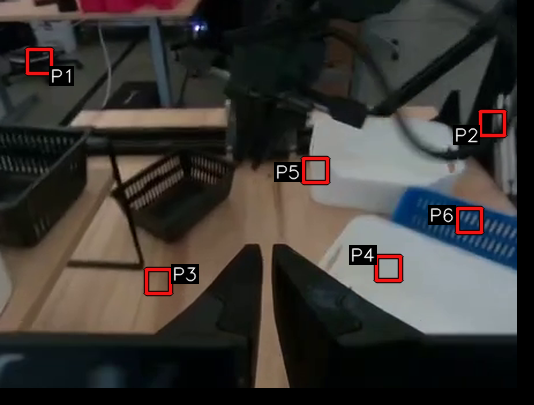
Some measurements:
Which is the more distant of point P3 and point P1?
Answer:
point P1
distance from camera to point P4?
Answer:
~43.0 cm
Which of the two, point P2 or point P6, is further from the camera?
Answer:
point P2
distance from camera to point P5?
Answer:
~53.3 cm
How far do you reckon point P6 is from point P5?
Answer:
~20.3 cm
